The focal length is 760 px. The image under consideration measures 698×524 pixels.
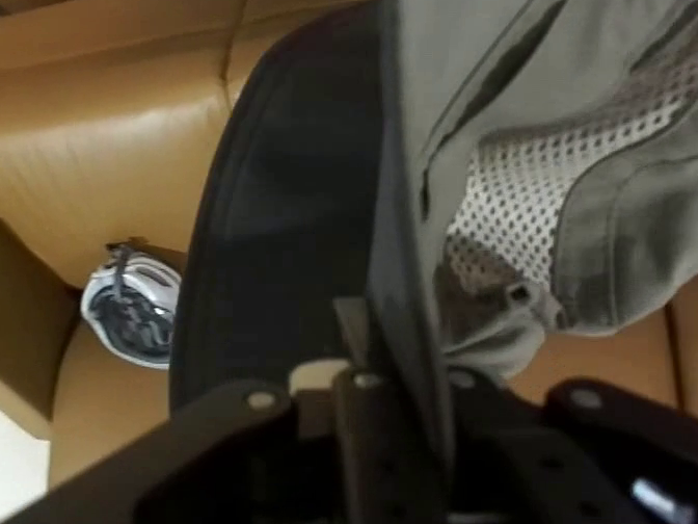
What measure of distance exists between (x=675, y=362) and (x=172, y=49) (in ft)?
2.847

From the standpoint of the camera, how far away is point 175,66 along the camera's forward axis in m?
1.065

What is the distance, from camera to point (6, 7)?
57.32 inches

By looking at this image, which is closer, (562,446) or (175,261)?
(562,446)

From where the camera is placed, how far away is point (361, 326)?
0.506 ft

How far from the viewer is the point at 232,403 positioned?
117 mm

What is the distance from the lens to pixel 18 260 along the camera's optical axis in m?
1.371

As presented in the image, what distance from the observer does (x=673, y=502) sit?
0.116 metres

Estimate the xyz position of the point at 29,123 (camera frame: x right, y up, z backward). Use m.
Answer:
(-0.498, 0.218, -1.138)

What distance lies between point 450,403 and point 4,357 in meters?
1.387

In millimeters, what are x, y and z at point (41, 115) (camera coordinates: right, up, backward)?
(-475, 227, -1129)

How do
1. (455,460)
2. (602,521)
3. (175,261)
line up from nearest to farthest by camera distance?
(602,521), (455,460), (175,261)

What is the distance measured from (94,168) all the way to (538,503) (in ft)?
3.859

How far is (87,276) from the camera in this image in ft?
4.635

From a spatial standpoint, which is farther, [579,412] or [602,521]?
[579,412]

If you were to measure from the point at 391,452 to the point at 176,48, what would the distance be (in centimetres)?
106.9

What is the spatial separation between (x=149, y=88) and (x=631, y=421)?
1.040m

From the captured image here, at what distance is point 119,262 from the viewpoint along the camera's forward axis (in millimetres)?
1289

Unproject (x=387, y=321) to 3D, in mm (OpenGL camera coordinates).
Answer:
(7, -12, -152)

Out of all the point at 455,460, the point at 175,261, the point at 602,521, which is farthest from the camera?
the point at 175,261

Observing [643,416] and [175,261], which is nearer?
[643,416]

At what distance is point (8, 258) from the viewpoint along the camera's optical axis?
134.9 centimetres

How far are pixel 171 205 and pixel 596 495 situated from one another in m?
1.168
